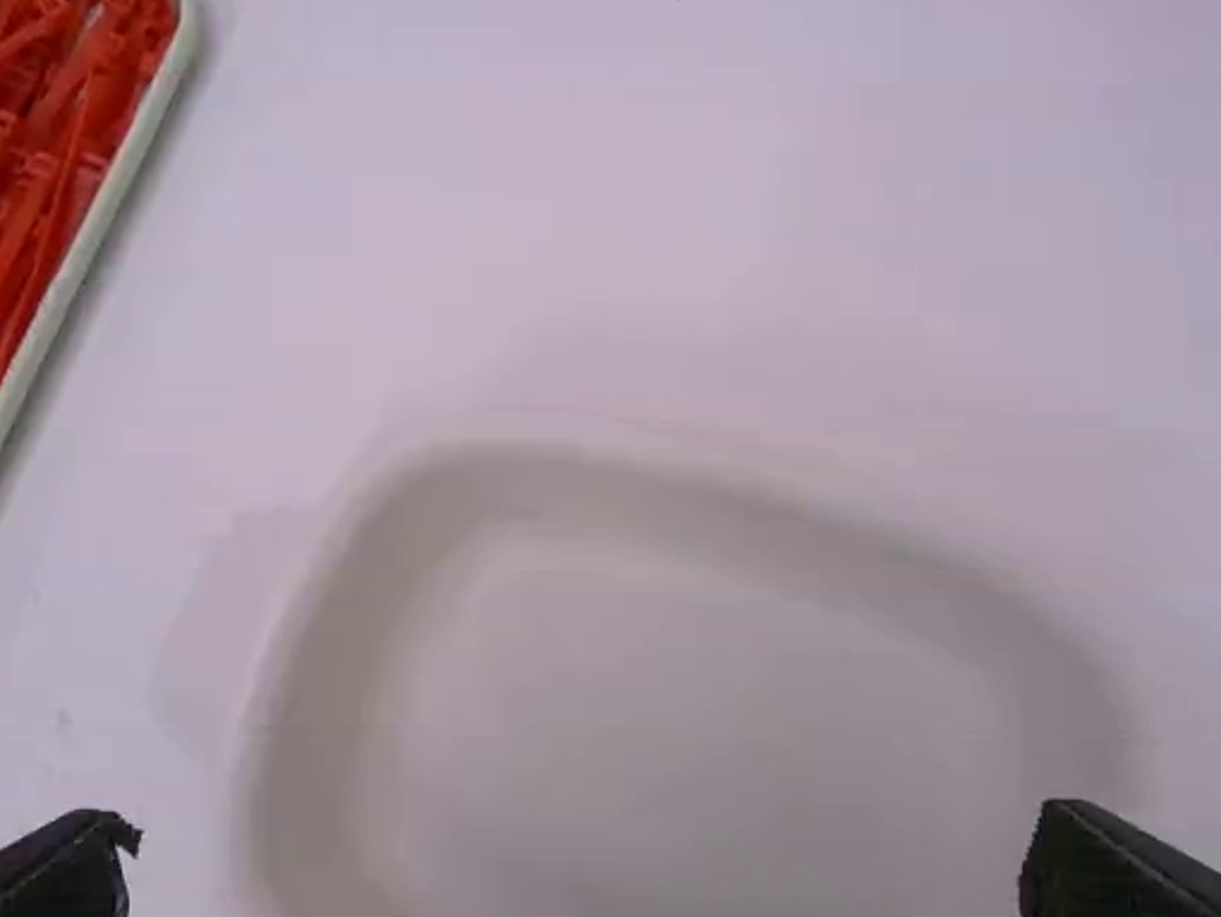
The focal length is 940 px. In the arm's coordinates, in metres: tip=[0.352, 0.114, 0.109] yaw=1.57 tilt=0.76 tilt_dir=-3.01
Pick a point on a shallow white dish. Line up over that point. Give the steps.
Shallow white dish: pixel (690, 721)
Spot straight below the gripper: (657, 826)
Gap right in the image ≈ 0.010 m
Gap up in the image ≈ 0.025 m
Image right, in the arm's axes = (cos(yaw), sin(yaw)) = (cos(1.57), sin(1.57)) = (0.001, 1.000)
Image up, in the arm's axes = (-sin(yaw), cos(yaw)) = (-1.000, 0.001)
Move = gap right × image right + gap up × image up = 0.010 × (0.001, 1.000) + 0.025 × (-1.000, 0.001) = (-0.025, 0.010) m
Goal = tip + move = (0.352, 0.114) + (-0.025, 0.010) = (0.327, 0.124) m
Distance to move = √((-0.025)² + 0.010²) = 0.027 m
Lined up before moving (within 0.02 m)? 0.027 ≥ 0.02, so no
